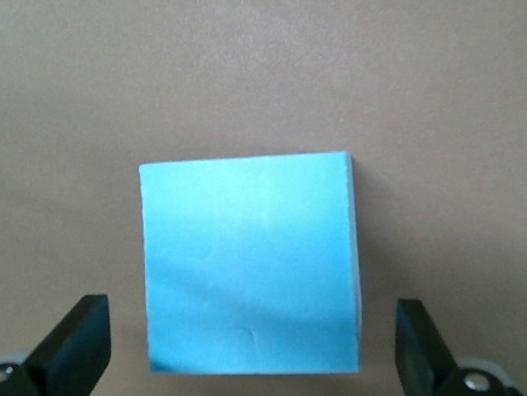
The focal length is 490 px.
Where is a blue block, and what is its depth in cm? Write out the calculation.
Location: (251, 236)
Endpoints: (246, 158), (256, 372)
Apparent size = sqrt((256 - 246)^2 + (372 - 158)^2) = 214 px
Real size: about 5.7 cm
Depth = focal length * real size / apparent size = 490 * 5.7 / 214 = 13.1 cm
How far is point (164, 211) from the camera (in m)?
0.137
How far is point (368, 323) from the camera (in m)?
0.187
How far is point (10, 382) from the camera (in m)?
0.104
